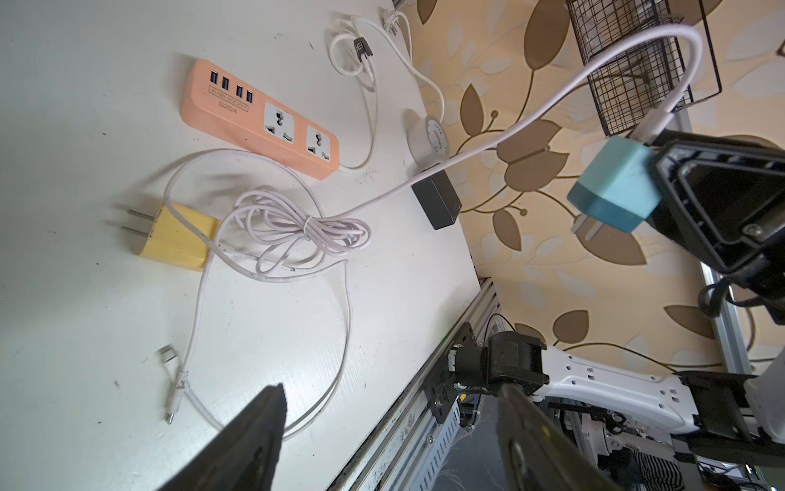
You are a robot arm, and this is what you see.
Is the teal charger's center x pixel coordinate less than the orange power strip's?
no
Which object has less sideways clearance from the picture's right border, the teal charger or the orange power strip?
the teal charger
